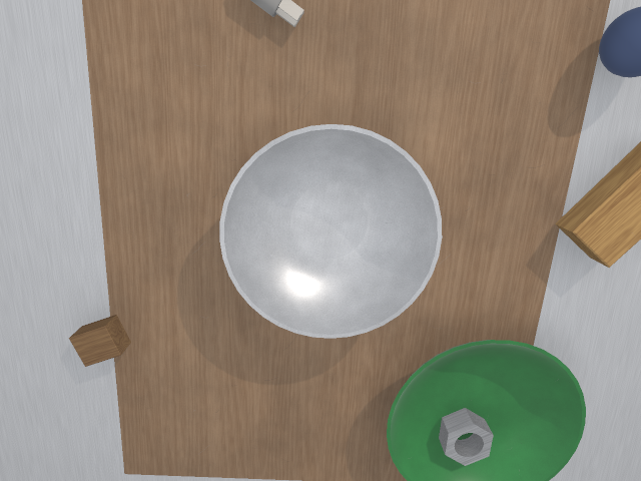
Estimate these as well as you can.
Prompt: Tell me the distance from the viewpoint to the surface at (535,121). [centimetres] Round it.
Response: around 32 centimetres

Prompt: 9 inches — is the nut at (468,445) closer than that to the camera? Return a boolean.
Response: false

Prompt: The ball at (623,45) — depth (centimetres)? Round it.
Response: around 27 centimetres

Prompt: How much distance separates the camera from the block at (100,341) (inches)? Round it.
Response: around 14 inches

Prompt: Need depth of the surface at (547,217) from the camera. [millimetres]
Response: around 341 millimetres

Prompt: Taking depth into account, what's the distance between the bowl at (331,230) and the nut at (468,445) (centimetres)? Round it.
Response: around 23 centimetres

